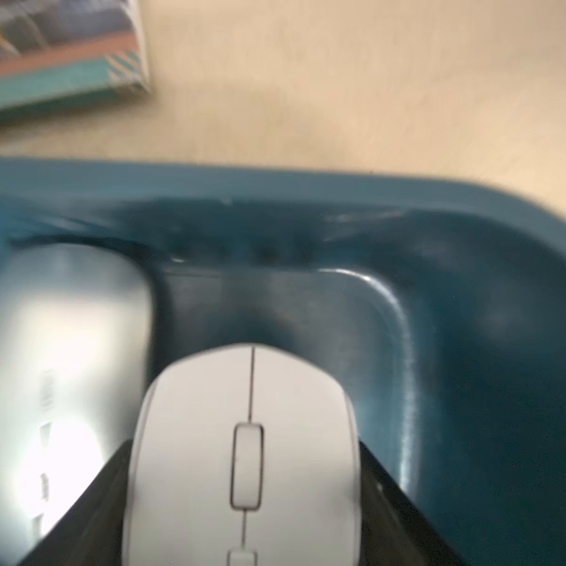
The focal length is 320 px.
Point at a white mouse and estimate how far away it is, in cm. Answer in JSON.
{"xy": [244, 492], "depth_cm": 7.3}
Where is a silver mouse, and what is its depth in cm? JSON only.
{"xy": [61, 333], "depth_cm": 10.0}
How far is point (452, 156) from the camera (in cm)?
12.0
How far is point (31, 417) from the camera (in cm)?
9.9
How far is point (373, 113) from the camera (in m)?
0.119
